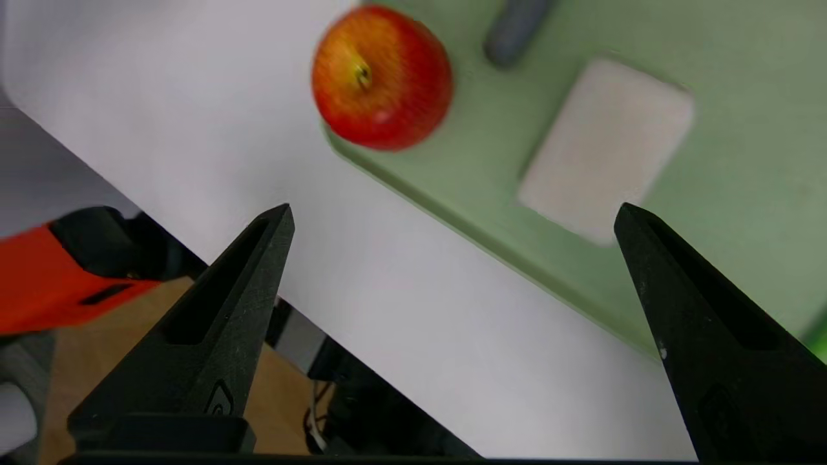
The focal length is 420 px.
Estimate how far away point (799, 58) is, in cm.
20.0
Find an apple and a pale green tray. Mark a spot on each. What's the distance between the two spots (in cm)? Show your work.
Apple: at (383, 86), depth ≈ 21.4 cm
Pale green tray: at (739, 192), depth ≈ 21.8 cm
Offset across the image ≈ 19.4 cm
Depth offset = 21.8 − 21.4 = 0.4 cm
Total distance = √(offset across the image² + depth offset²) = √(19.4² + 0.4²) = 19.4 cm
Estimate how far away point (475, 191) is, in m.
0.275
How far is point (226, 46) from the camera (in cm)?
33.9
